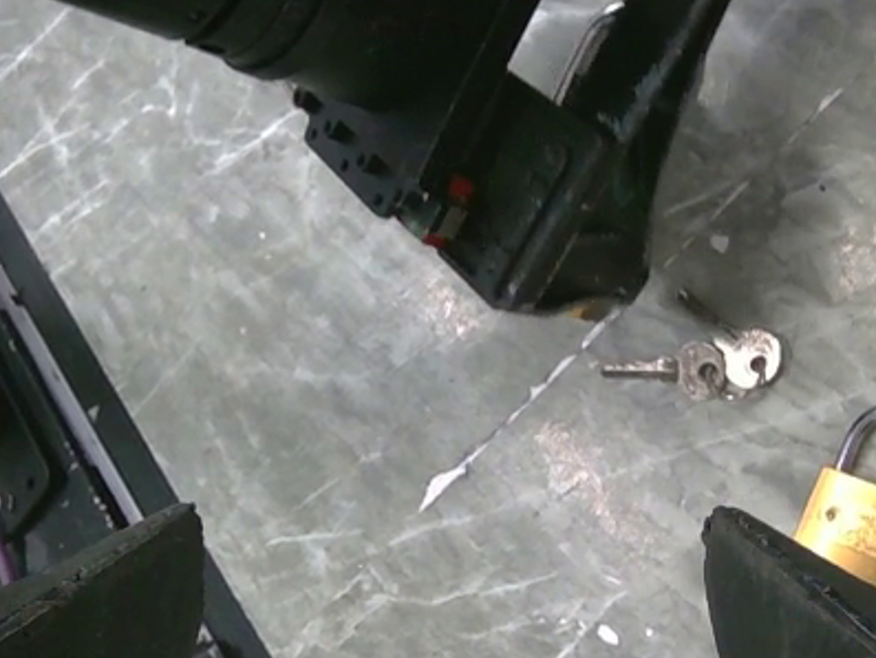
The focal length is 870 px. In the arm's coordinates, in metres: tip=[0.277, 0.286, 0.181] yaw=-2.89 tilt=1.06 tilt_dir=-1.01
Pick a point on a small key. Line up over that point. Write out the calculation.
Small key: pixel (700, 369)
Spot straight below the gripper: (708, 517)
Offset right in the picture ≈ 0.000 m
Offset up in the picture ≈ 0.051 m
Picture right, in the arm's axes = (cos(yaw), sin(yaw)) = (cos(-2.89), sin(-2.89)) = (-0.969, -0.249)
Picture up, in the arm's axes = (-sin(yaw), cos(yaw)) = (0.249, -0.969)
Move = offset right * picture right + offset up * picture up = 0.000 * (-0.969, -0.249) + 0.051 * (0.249, -0.969) = (0.013, -0.049) m
Goal = tip + move = (0.277, 0.286) + (0.013, -0.049) = (0.290, 0.237) m
Distance to move = sqrt(0.013^2 + (-0.049)^2) = 0.051 m
Lined up already (within 0.02 m)? 0.051 >= 0.02, so no
